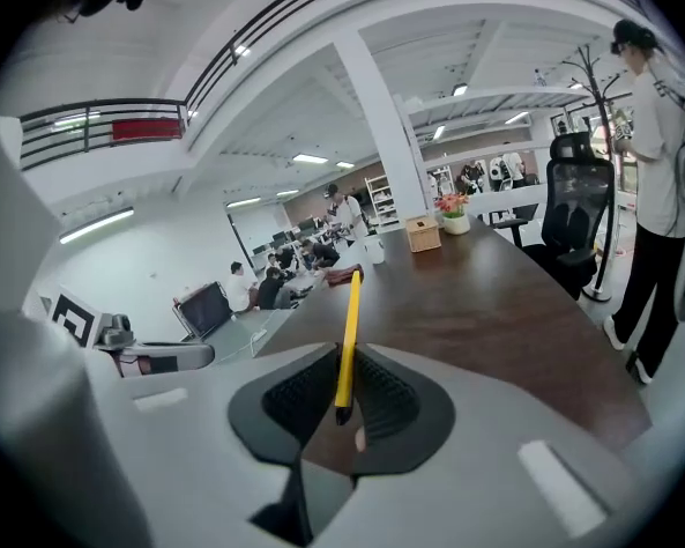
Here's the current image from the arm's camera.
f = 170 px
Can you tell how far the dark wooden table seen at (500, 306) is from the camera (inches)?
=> 11
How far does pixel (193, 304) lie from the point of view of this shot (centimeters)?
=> 219
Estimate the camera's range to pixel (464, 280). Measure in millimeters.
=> 402
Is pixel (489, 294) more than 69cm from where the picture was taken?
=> No.
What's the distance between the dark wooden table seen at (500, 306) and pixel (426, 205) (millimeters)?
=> 982
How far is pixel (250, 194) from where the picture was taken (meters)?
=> 4.05
